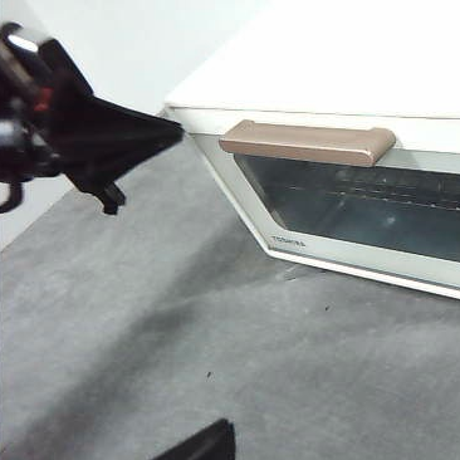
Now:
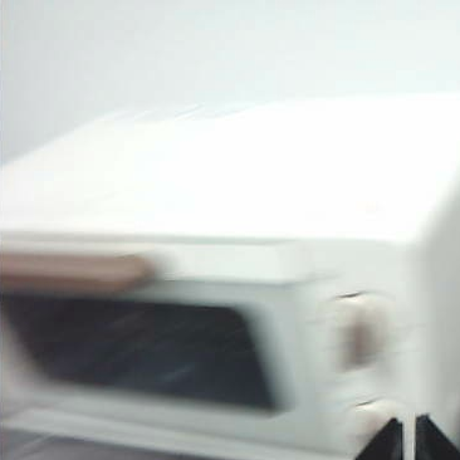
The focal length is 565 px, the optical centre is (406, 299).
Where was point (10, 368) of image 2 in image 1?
[261, 216]
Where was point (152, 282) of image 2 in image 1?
[393, 151]
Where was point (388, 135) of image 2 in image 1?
out of view
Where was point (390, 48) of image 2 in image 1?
out of view
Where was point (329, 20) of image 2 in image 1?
out of view
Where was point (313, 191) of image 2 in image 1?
out of view
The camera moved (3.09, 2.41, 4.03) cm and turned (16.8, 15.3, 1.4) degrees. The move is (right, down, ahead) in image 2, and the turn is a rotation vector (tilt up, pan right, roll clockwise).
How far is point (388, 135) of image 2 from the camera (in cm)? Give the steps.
In image 1: out of view, so can't triangulate
Depth ~ 36.6 cm
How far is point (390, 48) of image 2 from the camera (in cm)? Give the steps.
In image 1: out of view, so can't triangulate
Depth ~ 66.5 cm
